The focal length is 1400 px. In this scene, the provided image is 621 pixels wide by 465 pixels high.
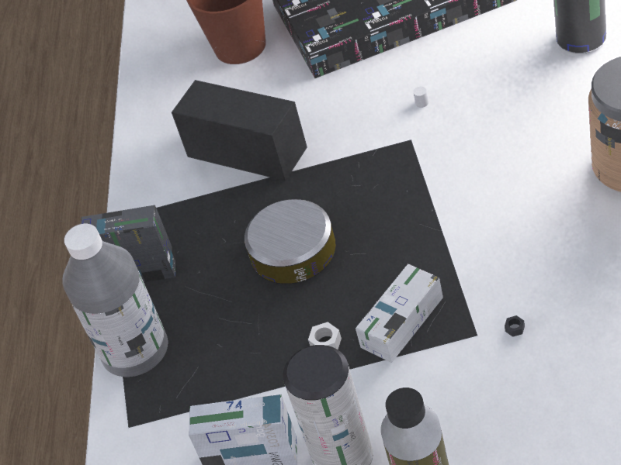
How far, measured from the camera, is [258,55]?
1576mm

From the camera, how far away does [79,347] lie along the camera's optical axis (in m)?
2.515

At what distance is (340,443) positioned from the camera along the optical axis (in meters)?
1.144

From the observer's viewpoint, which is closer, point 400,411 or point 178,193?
point 400,411

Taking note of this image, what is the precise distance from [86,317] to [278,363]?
18.0 cm

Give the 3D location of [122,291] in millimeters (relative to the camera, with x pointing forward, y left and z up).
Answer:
(1229, 165, -51)

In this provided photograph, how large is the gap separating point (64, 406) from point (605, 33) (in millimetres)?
1315

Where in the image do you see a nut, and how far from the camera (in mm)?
[515,330], 1251 mm

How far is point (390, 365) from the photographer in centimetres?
126.2

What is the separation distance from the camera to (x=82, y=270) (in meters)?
1.217

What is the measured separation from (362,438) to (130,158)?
48.7 cm

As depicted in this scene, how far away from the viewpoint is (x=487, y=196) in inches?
54.07

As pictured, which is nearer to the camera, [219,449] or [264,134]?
[219,449]

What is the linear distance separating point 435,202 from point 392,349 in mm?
192

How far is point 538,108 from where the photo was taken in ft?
4.720

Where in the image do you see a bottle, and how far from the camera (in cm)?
[112, 304], 123.2 cm

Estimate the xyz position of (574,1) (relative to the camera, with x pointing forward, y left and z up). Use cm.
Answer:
(142.3, -26.8, 23.5)

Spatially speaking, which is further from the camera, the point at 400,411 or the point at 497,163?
the point at 497,163

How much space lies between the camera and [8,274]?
266.7 centimetres
